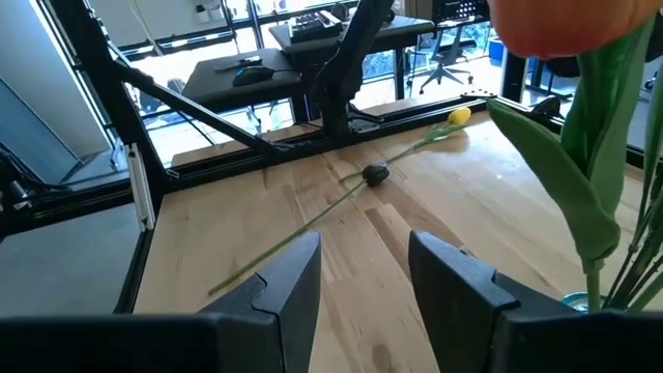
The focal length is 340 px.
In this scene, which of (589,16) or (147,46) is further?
(147,46)

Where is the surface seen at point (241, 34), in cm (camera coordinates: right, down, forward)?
(-86.7, -138.7, 304.6)

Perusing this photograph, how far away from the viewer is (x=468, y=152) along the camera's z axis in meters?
0.614

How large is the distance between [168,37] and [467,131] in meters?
2.861

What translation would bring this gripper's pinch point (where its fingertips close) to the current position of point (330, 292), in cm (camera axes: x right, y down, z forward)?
(-1.8, 10.2, 27.6)

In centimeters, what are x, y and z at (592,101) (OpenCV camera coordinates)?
(6.9, -2.3, 9.0)

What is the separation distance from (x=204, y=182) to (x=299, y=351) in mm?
625

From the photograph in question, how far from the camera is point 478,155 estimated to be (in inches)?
23.71

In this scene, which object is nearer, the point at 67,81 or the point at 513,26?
the point at 513,26

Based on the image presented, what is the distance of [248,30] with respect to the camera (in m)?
3.054

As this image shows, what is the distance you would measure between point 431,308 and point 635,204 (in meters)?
0.508

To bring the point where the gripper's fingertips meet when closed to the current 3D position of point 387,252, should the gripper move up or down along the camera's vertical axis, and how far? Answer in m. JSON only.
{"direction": "down", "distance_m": 0.064}

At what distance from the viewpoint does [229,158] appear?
68.8 centimetres

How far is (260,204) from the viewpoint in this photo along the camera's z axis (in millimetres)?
559

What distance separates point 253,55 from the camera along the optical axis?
51.89 inches

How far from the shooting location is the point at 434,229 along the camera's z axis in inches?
17.85

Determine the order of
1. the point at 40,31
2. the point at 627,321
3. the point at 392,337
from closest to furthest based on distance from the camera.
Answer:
the point at 627,321 → the point at 392,337 → the point at 40,31

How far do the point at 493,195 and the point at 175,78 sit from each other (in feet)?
10.336

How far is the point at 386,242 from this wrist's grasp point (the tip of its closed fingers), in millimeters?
341

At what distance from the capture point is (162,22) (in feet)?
8.762

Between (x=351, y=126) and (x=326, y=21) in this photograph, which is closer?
(x=351, y=126)

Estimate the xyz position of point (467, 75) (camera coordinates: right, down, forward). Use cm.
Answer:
(136.2, -117.6, 351.5)

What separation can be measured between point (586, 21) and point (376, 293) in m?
0.343

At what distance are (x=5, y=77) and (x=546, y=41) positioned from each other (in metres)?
3.656

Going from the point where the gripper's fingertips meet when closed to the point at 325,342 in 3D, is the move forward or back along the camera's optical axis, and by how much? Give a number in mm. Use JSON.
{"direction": "forward", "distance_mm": 224}

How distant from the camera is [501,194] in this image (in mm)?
499

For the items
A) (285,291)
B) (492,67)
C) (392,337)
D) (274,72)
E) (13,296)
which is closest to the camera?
(285,291)
